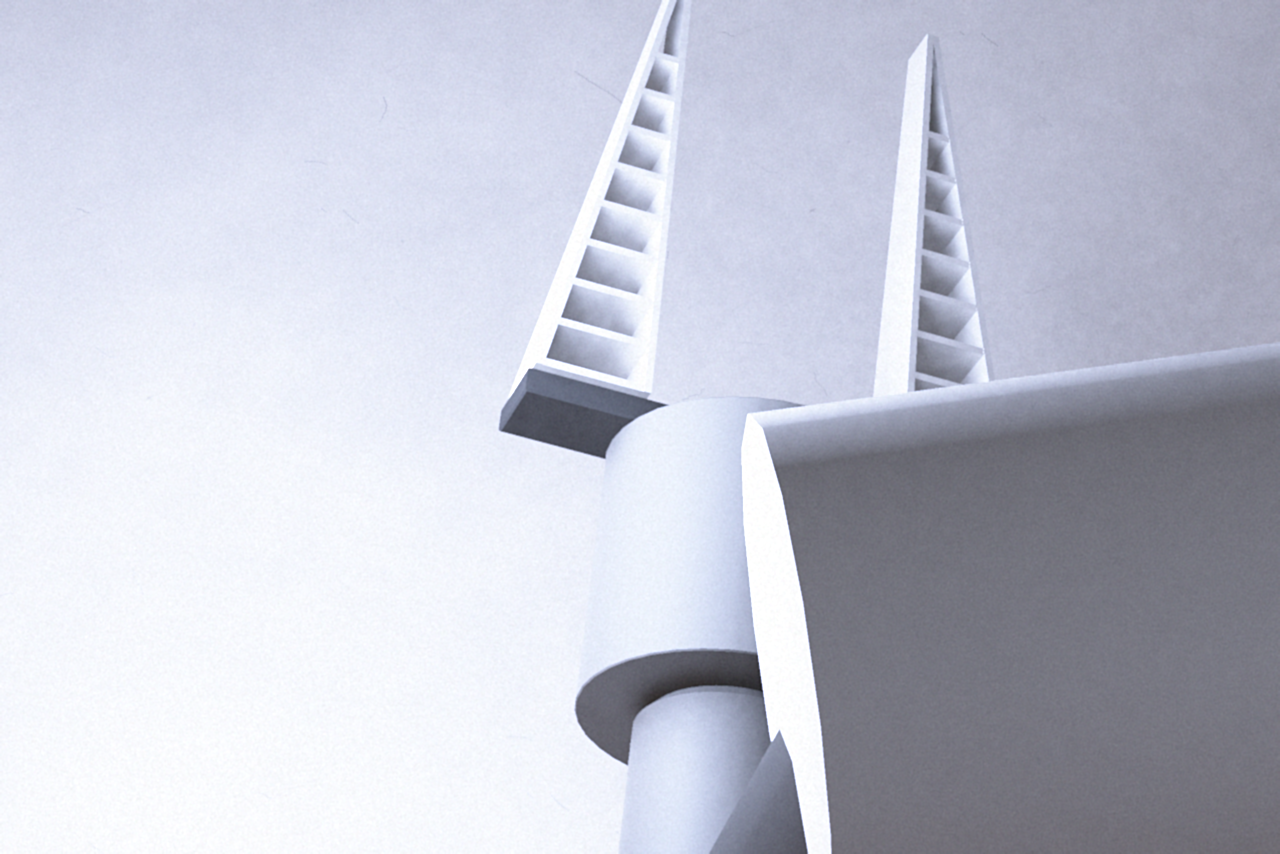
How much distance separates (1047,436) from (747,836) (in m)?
0.095

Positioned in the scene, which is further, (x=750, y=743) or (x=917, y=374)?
(x=917, y=374)

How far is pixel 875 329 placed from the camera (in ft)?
3.418

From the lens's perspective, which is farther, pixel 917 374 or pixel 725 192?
pixel 725 192

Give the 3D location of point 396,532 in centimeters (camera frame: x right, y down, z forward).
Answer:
(-6.5, 2.8, 101.0)

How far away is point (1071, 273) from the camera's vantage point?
1.051m

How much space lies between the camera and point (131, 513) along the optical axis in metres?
1.014

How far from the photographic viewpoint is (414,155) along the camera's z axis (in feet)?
3.523

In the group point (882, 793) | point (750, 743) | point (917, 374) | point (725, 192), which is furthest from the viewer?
point (725, 192)

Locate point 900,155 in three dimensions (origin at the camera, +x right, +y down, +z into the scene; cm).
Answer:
(6.1, -6.4, 88.9)

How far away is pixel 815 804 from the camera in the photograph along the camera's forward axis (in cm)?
63.1

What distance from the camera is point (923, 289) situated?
0.870 meters

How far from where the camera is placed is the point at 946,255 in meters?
0.874

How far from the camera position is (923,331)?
0.864 meters

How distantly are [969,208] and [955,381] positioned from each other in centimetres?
21.0

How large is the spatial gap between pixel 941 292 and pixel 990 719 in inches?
10.69

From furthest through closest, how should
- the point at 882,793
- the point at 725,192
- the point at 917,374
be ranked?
the point at 725,192 → the point at 917,374 → the point at 882,793

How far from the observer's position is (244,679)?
3.239ft

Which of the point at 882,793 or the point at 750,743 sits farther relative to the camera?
the point at 750,743

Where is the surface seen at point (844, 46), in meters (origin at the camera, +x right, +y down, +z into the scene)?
(0.059, -0.110, 1.093)

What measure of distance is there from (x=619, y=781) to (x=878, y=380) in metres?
0.162

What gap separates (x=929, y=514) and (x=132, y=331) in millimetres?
467
